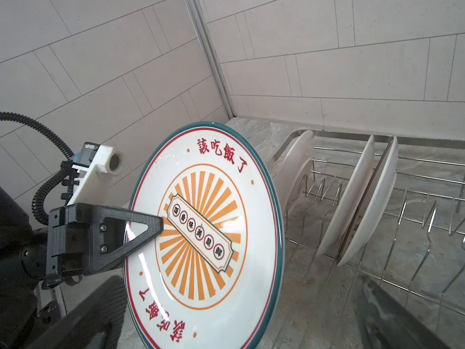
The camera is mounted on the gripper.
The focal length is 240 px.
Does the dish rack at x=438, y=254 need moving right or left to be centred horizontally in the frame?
Left.

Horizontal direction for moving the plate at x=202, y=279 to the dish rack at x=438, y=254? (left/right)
Right.

